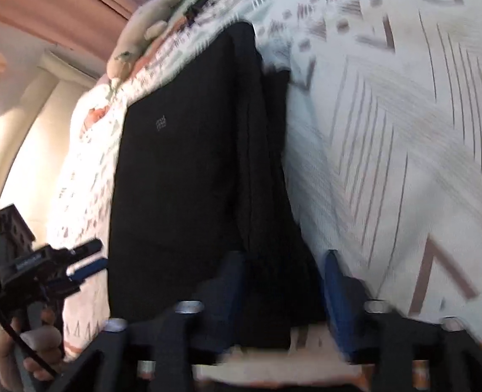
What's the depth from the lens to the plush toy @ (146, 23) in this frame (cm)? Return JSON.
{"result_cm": 104.5}
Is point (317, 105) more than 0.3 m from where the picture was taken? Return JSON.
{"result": false}
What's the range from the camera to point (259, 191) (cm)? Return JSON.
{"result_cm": 16.3}
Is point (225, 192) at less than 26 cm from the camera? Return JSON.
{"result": true}
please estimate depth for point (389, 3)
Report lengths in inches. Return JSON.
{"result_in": 6.2}
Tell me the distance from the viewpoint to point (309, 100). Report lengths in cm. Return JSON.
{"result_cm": 20.1}
